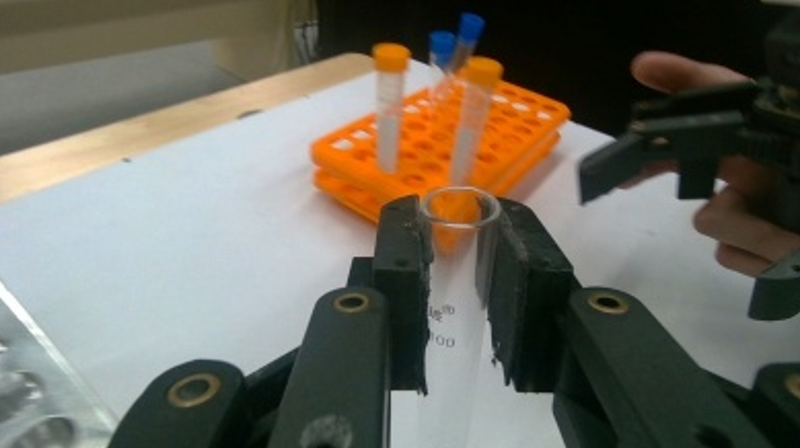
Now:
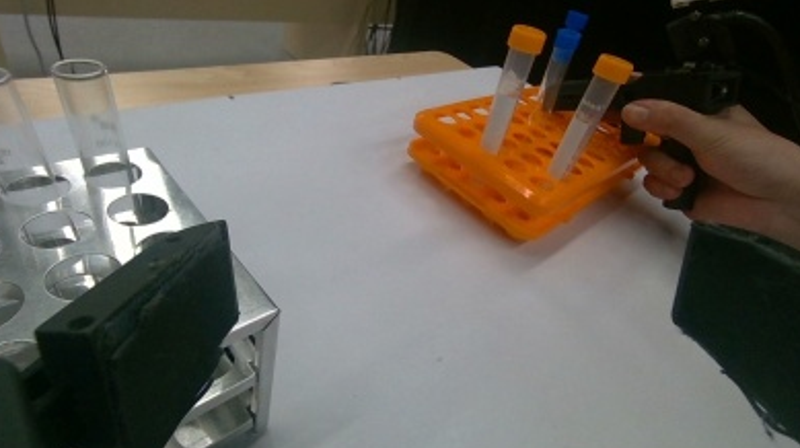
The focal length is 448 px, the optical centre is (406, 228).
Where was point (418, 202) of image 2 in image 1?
[330, 232]
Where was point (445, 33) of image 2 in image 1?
[370, 22]
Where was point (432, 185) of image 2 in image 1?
[345, 210]
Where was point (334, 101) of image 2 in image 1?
[238, 139]
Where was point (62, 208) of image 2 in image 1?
out of view
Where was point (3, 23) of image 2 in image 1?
out of view
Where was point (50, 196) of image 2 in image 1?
out of view
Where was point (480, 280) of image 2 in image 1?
hidden
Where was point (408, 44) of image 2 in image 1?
[334, 42]
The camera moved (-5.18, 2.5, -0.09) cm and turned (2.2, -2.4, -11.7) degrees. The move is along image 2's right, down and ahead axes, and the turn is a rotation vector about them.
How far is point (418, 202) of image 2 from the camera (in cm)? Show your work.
Same point in image 1: (330, 232)
Lens distortion: small
With the camera's turn undone = (330, 232) rotated by (-2.2, 2.4, 11.7) degrees = (348, 236)
Parallax in x = 348 - 418 = -70 px
Pixels from centre = 348 - 406 = -58 px
Depth = (focal length * move right - pixels from centre * move ahead) / parallax = (448 * (-5.18) - (-58) * (-0.09)) / (-70) = (-2320.64 - 5.22) / (-70) = -2325.86 / (-70) = 33.2 cm
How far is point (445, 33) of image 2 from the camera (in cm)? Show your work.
Same point in image 1: (370, 22)
Lens distortion: small
With the camera's turn undone = (370, 22) rotated by (-2.2, 2.4, 11.7) degrees = (429, 41)
Parallax in x = 429 - 445 = -16 px
Pixels from centre = 429 - 406 = 23 px
Depth = (focal length * move right - pixels from centre * move ahead) / parallax = (448 * (-5.18) - 23 * (-0.09)) / (-16) = (-2320.64 - (-2.07)) / (-16) = -2318.57 / (-16) = 144.9 cm
